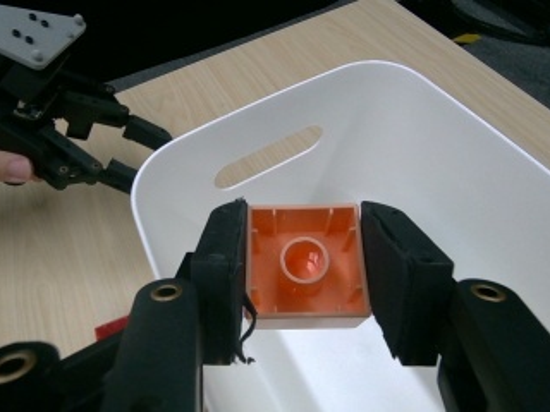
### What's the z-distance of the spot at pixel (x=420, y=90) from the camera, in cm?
Approximately 22.0 cm.

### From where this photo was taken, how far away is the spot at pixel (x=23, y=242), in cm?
Approximately 34.5 cm.

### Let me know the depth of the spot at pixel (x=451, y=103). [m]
Approximately 0.207 m.

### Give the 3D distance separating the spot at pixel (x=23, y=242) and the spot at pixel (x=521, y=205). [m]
Approximately 0.397 m.

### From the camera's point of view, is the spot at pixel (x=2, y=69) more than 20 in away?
No.

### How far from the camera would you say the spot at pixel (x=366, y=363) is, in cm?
Approximately 27.3 cm.

